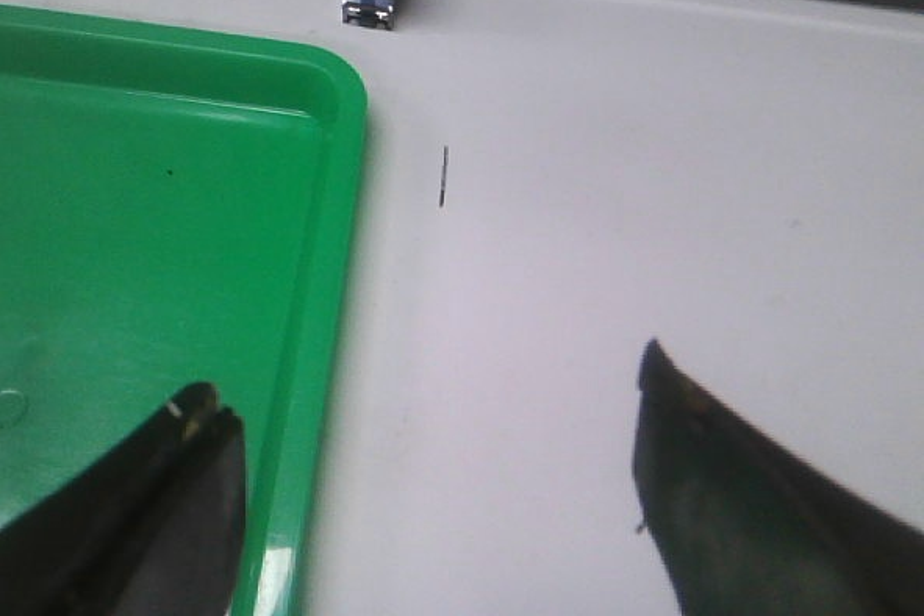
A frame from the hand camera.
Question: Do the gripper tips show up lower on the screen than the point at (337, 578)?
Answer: no

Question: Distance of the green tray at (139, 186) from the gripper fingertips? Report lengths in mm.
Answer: 302

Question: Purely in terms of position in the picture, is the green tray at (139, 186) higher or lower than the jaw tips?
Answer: higher

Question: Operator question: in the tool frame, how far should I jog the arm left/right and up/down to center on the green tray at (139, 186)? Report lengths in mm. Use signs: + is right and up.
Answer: (-142, -46)

